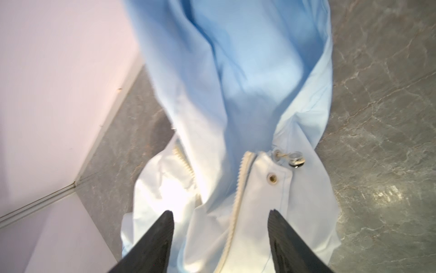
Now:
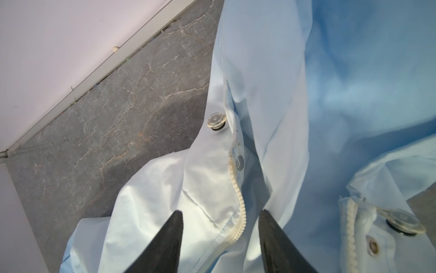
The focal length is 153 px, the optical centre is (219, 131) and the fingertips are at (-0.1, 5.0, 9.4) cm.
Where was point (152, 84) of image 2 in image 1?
[145, 109]
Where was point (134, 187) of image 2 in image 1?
[141, 180]
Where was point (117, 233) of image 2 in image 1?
[139, 212]
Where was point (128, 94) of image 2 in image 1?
[133, 119]
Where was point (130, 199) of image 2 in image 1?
[141, 188]
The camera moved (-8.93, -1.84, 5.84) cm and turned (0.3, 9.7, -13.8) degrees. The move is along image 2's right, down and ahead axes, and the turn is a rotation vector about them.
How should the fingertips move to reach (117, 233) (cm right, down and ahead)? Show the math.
Match in image 1: (139, 212)
Lens distortion: small
Without the rotation = (139, 212) rotated by (-0.3, -9.7, 13.8) degrees = (82, 196)
Disparity in y = 196 - 233 = -37 px
Pixels from centre = 196 - 131 = 65 px
Depth = (focal length * move down - pixels from centre * move ahead) / disparity = (153 * (-1.84) - 65 * 5.84) / (-37) = (-281.52 - 379.6) / (-37) = -661.12 / (-37) = 17.9 cm
Right of the camera ~ -12.1 cm
Down from the camera ~ 11.3 cm
From the fingertips = (right, down, depth) - fingertips = (-12.1, 11.3, 17.9) - (-0.1, 5.0, 9.4) = (-12.0, 6.3, 8.5) cm
Would closing now pinch that exact spot? no
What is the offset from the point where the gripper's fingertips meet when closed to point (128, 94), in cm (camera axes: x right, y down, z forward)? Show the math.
Match in image 1: (133, 119)
Lens distortion: small
Without the rotation = (133, 119) rotated by (-0.3, -9.7, 13.8) degrees = (101, 93)
Disparity in x = 101 - 128 = -27 px
Pixels from centre = 101 - 219 = -118 px
Depth = (focal length * move right - pixels from centre * move ahead) / disparity = (153 * (-8.93) - (-118) * 5.84) / (-27) = (-1366.29 - (-689.12)) / (-27) = -677.17 / (-27) = 25.1 cm
Right of the camera ~ -15.0 cm
Down from the camera ~ -5.8 cm
From the fingertips = (right, down, depth) - fingertips = (-15.0, -5.8, 25.1) - (-0.1, 5.0, 9.4) = (-14.9, -10.8, 15.7) cm
Would closing now pinch that exact spot? no
